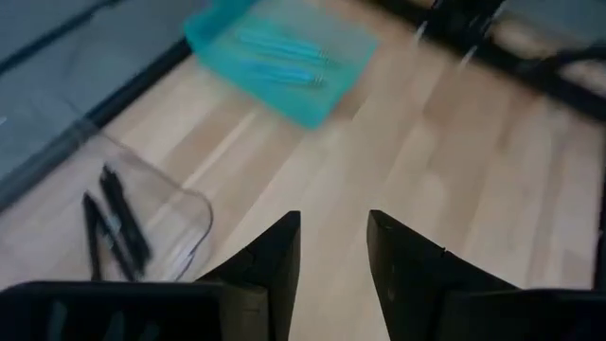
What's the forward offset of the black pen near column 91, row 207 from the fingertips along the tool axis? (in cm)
It's 24.6 cm.
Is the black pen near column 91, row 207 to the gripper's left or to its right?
Easy: left.
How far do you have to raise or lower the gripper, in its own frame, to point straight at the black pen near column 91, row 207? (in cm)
Move the gripper 11.5 cm down.
